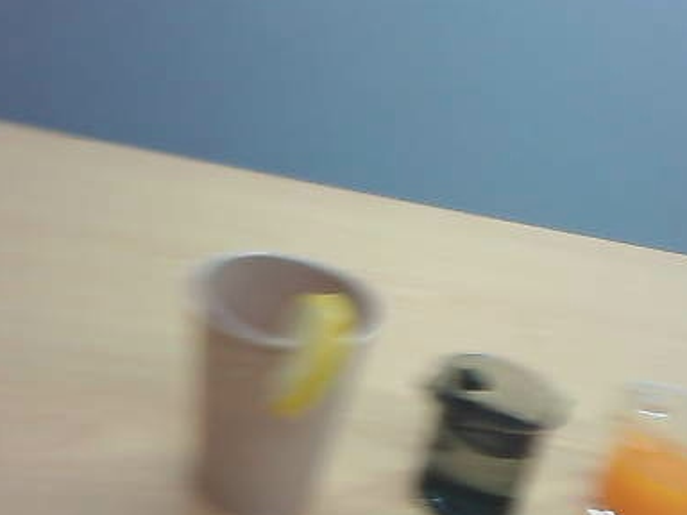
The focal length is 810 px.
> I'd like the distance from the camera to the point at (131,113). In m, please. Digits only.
0.945
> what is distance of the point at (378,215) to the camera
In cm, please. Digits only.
69.1
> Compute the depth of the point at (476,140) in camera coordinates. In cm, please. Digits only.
99.3
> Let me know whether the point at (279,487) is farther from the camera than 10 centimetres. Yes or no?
Yes
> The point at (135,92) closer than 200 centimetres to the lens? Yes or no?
Yes
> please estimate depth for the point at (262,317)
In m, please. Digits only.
0.353
